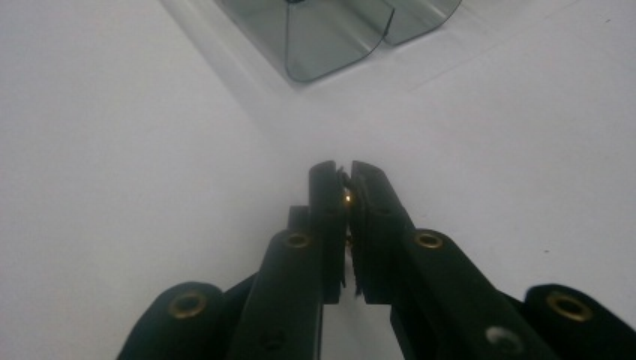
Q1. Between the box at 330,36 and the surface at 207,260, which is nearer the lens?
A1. the surface at 207,260

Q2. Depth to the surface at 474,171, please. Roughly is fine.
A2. 14 centimeters

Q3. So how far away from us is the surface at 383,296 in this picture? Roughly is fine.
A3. 8 centimeters

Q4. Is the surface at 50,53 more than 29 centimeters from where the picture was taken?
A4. no

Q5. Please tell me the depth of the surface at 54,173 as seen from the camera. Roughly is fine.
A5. 12 centimeters

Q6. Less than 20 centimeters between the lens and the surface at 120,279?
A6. yes

